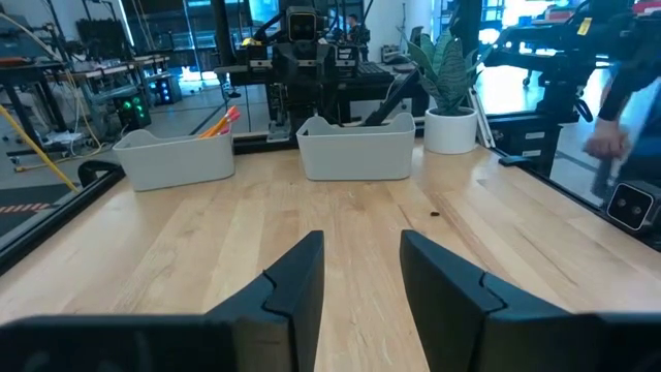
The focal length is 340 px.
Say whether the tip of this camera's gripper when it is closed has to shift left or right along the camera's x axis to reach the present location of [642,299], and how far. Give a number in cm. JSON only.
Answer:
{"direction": "right", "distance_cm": 26.0}

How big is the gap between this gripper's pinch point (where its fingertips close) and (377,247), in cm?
28.6

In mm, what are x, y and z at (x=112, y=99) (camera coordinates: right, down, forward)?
(-3034, -1223, 4541)

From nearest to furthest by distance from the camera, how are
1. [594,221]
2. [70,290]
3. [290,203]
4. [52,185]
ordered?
[70,290] < [594,221] < [290,203] < [52,185]

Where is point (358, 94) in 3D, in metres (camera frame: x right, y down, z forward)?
(0.087, -0.318, 1.129)

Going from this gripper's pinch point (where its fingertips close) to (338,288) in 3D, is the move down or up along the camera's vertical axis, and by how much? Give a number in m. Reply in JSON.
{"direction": "down", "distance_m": 0.079}

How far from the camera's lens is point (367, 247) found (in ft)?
1.279

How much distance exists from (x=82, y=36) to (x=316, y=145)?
5.227m

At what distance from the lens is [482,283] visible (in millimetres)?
69

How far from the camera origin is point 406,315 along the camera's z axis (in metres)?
0.291

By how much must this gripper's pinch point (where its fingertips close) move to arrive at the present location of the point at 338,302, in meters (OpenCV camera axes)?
(-0.005, 0.087, 0.203)

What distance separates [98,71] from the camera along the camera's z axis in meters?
4.271

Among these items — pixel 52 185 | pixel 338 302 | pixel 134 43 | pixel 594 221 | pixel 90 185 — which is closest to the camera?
pixel 338 302

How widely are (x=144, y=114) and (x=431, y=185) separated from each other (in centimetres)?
529.4

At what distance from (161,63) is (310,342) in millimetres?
6027

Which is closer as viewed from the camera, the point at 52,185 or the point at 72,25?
the point at 52,185

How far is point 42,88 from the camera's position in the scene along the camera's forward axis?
3743mm

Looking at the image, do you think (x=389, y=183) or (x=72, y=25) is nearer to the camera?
(x=389, y=183)

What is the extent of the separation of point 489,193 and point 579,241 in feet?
0.449

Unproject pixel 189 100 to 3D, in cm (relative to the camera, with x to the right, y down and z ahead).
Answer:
(-238.4, -146.2, 552.1)

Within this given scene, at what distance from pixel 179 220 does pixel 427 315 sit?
470 mm

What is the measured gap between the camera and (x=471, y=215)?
17.13 inches

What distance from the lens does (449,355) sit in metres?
0.073

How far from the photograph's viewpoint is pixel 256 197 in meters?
0.532

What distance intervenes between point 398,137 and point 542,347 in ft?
1.596

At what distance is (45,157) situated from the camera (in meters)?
0.935

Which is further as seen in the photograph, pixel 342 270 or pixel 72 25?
pixel 72 25
